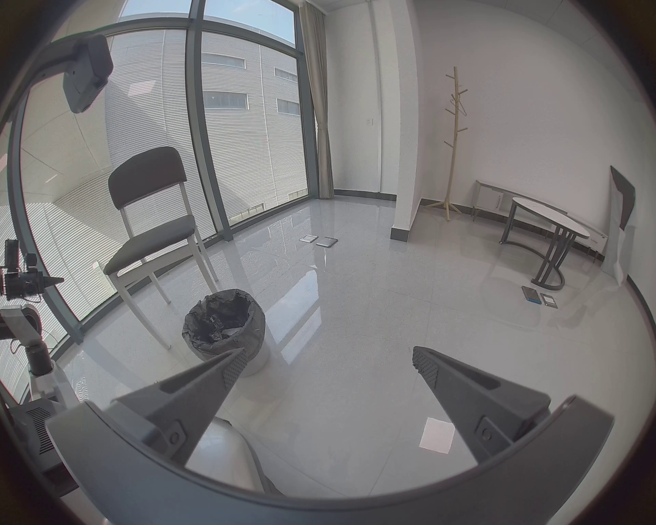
### What's the distance to pixel (245,135) from the camera position? Answer in a sentence.
Looking through the camera, pixel (245,135) is about 4.7 ft away.

### What's the distance to pixel (423,396) from the camera position? Answer in a sentence.
Looking through the camera, pixel (423,396) is about 1.4 ft away.

### What's the distance to pixel (366,253) from the camera position? Answer in a sentence.
Looking through the camera, pixel (366,253) is about 3.8 ft away.

